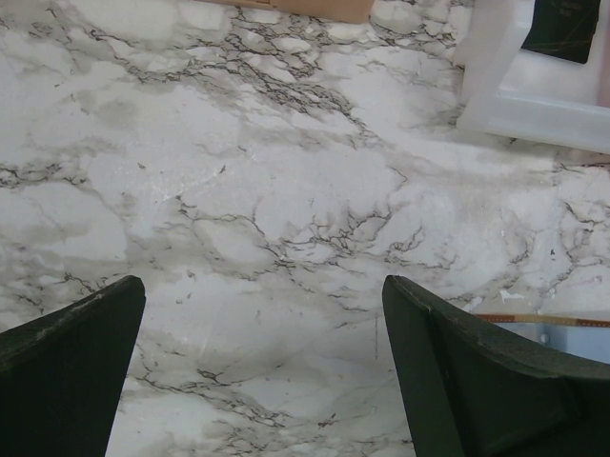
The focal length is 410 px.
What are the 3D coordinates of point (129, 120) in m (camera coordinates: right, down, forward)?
(-0.121, -0.074, 0.277)

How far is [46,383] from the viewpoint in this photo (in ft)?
0.27

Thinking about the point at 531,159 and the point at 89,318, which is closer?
the point at 89,318

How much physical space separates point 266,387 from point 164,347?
2.95 inches

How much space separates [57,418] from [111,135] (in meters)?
0.23

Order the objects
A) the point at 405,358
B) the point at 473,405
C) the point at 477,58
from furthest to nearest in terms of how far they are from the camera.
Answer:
the point at 477,58, the point at 405,358, the point at 473,405

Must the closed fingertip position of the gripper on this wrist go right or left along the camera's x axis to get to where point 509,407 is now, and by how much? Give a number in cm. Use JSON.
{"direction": "right", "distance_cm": 4.9}

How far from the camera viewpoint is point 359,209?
0.29m

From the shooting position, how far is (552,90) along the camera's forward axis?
0.30 meters

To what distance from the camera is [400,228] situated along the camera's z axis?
292 millimetres

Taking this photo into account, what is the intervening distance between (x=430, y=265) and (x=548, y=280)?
8.7 cm

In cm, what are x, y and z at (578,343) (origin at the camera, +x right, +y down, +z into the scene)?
(19.0, 8.0, 29.3)

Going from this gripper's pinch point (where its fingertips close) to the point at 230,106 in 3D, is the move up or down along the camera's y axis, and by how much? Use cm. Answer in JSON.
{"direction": "up", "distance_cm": 10.5}

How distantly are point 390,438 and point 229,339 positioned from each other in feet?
0.43

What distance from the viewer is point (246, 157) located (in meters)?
0.28

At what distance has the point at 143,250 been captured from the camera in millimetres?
276

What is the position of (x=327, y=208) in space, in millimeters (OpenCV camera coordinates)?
(15, -14, 288)

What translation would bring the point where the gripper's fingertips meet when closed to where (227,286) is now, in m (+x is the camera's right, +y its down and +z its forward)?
(-0.039, 0.019, 0.132)

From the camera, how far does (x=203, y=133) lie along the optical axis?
28.1cm

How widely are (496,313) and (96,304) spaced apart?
271mm

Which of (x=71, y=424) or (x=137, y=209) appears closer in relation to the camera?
(x=71, y=424)

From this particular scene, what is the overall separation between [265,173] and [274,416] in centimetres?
16.7

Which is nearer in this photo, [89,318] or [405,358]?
[89,318]

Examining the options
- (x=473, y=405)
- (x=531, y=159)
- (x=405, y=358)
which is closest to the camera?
(x=473, y=405)

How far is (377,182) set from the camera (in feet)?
0.96

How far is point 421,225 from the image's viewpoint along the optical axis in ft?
0.96

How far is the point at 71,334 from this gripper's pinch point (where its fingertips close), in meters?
0.07
